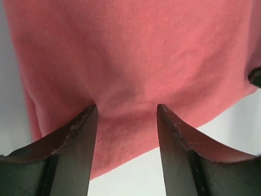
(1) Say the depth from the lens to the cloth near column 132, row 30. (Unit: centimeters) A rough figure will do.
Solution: 13 cm
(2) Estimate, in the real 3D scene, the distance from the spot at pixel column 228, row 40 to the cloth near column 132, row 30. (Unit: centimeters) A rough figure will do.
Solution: 11 cm
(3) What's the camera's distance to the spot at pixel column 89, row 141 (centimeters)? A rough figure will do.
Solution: 13 cm
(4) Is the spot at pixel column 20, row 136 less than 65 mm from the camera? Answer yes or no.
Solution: no
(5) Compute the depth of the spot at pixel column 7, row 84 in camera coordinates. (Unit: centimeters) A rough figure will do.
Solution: 11 cm
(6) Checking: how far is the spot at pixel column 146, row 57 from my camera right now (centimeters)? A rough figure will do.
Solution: 15 cm
